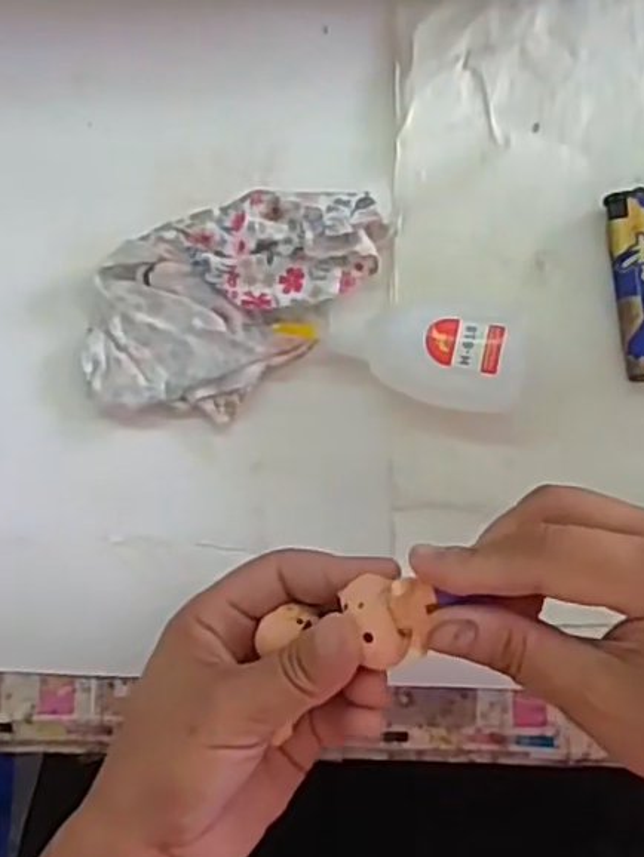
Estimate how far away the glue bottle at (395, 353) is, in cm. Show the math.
Endpoints: (286, 326), (524, 371)
True span ≈ 9.9 cm
Span in pixels = √((524 - 286)² + (371 - 326)²) = 242 px
Focal length ≈ 950 px
Depth = focal length × true span / span in pixels = 950 × 9.9 / 242 = 38.9 cm
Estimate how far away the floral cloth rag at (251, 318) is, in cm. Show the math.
Endpoints: (110, 411), (349, 192)
True span ≈ 13.6 cm
Span in pixels = √((349 - 110)² + (411 - 192)²) = 324 px
Depth = focal length × true span / span in pixels = 950 × 13.6 / 324 = 39.9 cm
